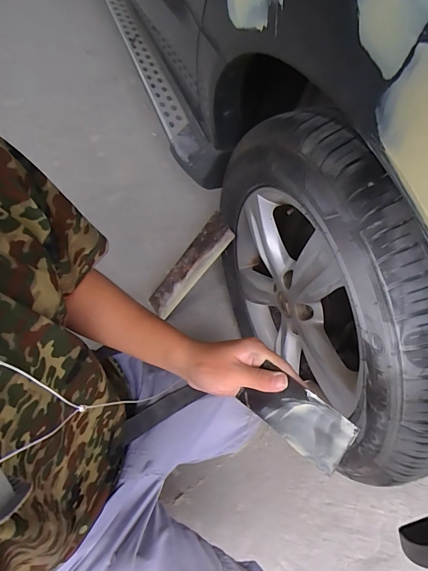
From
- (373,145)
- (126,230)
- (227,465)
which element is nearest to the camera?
(373,145)

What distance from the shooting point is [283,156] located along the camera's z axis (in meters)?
0.52

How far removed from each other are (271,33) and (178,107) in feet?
2.40

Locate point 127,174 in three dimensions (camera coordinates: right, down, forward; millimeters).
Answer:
(-326, -418, 1331)

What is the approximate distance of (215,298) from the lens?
3.442 ft

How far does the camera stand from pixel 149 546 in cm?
49.7

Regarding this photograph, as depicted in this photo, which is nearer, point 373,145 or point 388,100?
point 388,100

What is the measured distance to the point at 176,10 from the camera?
688 millimetres

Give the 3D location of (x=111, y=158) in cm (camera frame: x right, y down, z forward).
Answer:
(-39.7, -49.1, 137.1)

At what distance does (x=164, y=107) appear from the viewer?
103.8 centimetres

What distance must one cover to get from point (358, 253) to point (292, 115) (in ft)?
0.83

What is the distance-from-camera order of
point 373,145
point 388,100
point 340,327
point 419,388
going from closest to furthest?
1. point 388,100
2. point 373,145
3. point 419,388
4. point 340,327

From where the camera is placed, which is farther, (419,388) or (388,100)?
(419,388)

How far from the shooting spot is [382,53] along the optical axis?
0.834 feet

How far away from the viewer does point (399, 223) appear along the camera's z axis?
393mm

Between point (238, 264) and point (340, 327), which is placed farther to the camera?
point (238, 264)

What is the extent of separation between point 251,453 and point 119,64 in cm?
166.4

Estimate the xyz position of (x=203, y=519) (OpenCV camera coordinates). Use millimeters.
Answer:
(-24, 523, 793)

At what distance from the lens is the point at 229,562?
553 millimetres

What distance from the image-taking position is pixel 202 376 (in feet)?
1.26

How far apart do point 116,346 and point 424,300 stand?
1.217ft

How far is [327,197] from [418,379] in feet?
0.79

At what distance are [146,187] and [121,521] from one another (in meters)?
1.05
